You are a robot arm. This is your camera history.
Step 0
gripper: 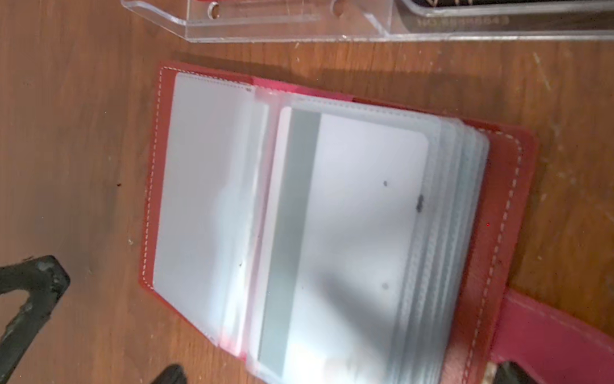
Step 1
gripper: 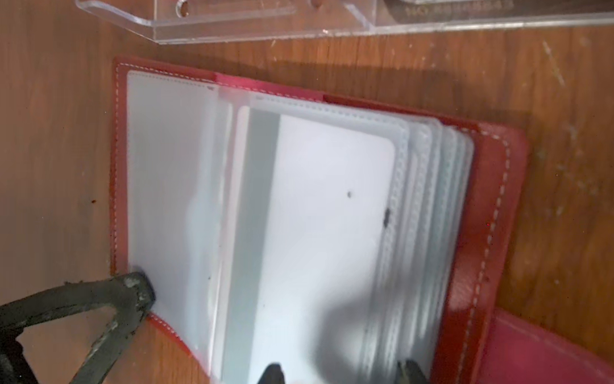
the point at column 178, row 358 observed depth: 0.174 m.
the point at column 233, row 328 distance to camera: 0.128 m.
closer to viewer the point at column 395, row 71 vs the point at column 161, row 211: The point at column 395, row 71.
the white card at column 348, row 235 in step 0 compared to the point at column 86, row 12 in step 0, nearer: The white card at column 348, row 235 in step 0.
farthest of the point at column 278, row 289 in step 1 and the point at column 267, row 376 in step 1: The point at column 278, row 289 in step 1.
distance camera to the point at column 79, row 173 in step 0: 0.241 m.
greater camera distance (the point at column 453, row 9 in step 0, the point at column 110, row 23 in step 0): The point at column 110, row 23 in step 0.
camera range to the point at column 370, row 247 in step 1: 0.092 m.
